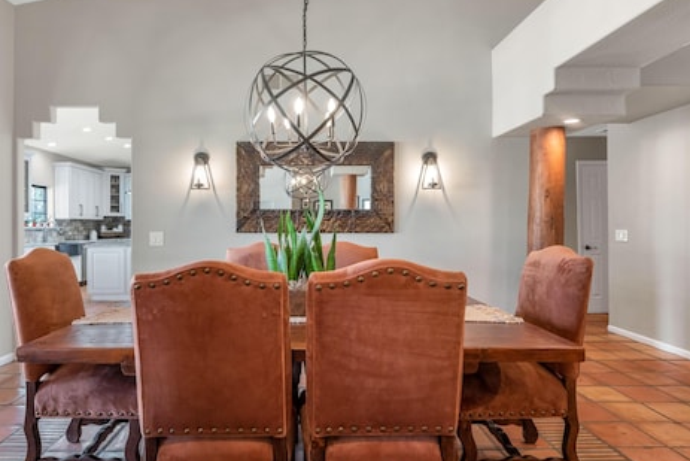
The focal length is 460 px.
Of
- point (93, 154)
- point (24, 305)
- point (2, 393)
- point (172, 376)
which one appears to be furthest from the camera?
point (93, 154)

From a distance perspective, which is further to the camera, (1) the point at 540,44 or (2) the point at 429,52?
(2) the point at 429,52

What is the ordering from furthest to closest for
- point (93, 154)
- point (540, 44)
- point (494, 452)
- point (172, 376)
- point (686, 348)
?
point (93, 154) → point (686, 348) → point (540, 44) → point (494, 452) → point (172, 376)

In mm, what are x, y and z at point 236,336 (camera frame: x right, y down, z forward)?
(-334, 321, 1361)

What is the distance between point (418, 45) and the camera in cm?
415

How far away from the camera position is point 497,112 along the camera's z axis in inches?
163

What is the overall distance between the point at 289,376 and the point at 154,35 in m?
3.55

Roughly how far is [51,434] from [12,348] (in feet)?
5.81

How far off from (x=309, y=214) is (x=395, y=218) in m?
1.08

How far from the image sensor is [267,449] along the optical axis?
57.6 inches

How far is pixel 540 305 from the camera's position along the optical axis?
88.4 inches

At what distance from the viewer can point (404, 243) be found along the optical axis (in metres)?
4.14

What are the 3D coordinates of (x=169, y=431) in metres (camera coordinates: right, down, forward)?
(-0.56, 0.64, 1.40)

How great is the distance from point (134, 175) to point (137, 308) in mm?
2901

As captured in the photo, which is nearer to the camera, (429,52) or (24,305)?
(24,305)

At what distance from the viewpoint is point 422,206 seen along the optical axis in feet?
13.7

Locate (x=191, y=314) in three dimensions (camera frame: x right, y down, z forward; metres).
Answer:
(-0.46, 0.25, 1.33)

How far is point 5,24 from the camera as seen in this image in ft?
11.5

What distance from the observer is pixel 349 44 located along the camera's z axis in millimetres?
4076

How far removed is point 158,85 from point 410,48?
2257mm

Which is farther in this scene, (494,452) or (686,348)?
(686,348)

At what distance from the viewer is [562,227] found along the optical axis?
3955mm

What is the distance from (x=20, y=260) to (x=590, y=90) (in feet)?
11.7
